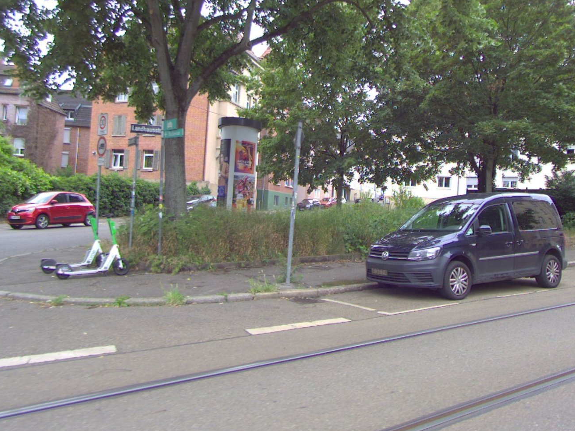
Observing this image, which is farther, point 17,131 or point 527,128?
point 17,131

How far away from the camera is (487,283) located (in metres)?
8.38

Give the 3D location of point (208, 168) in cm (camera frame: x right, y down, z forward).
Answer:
(-659, -375, 3607)

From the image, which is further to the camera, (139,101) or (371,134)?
(371,134)

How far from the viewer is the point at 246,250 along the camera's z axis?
9780 millimetres

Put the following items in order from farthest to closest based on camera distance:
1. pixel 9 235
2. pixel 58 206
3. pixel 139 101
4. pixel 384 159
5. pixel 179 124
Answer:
1. pixel 384 159
2. pixel 58 206
3. pixel 139 101
4. pixel 9 235
5. pixel 179 124

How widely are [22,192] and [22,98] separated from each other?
1091 inches

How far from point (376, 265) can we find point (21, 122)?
153ft

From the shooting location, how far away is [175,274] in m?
8.15

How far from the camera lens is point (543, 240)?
8.54 meters

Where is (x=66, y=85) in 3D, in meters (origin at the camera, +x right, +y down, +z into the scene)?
(-6.24, -3.54, 12.09)

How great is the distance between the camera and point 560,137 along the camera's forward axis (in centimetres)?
1499

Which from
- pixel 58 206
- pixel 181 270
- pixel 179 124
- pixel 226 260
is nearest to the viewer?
pixel 181 270

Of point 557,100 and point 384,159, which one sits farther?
point 384,159

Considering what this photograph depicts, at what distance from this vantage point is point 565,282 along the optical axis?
875cm

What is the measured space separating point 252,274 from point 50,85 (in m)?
8.82

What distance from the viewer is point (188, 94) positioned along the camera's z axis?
10310 mm

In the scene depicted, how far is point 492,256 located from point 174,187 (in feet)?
22.2

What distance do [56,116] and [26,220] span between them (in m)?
35.2

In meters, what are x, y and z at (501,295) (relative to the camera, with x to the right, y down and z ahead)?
(3.49, 1.24, 7.25)

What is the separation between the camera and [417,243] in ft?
23.7

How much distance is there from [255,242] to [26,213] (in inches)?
476

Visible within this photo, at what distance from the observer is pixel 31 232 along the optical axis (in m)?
14.8
